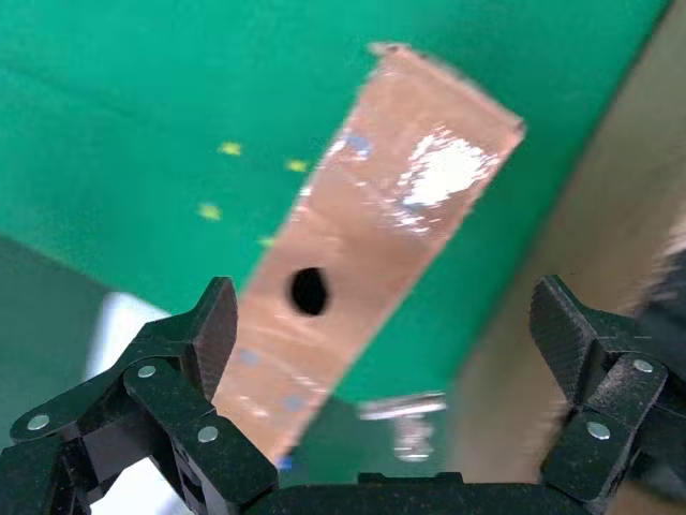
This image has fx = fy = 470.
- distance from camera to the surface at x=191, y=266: 499mm
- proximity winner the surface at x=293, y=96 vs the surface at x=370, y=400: the surface at x=293, y=96
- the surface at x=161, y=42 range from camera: 433mm
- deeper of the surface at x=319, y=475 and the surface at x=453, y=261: the surface at x=319, y=475
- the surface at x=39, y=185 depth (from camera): 520mm
